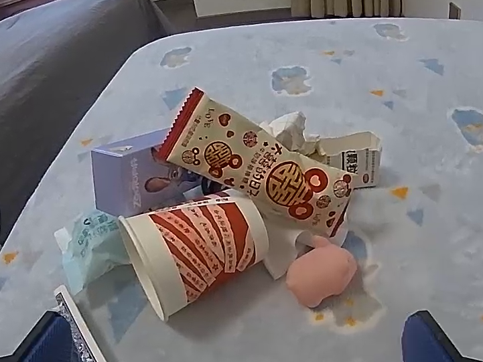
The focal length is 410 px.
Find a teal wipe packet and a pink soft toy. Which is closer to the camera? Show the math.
Teal wipe packet: at (92, 251), depth ≈ 27.5 cm
Pink soft toy: at (319, 272), depth ≈ 24.9 cm
Comparison: 24.9 < 27.5
Closer: pink soft toy
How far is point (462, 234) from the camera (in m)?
0.277
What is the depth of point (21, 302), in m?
0.290
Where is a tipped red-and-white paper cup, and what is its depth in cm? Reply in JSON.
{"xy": [199, 255], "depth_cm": 23.7}
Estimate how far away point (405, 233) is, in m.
0.288
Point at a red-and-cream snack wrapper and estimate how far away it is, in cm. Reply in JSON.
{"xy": [262, 168], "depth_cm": 25.3}
